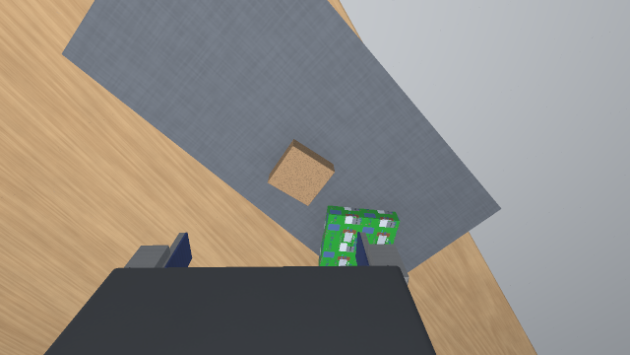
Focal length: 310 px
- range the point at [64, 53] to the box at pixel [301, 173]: 37 cm
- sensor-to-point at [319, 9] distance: 41 cm
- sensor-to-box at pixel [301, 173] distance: 48 cm
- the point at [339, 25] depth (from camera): 42 cm
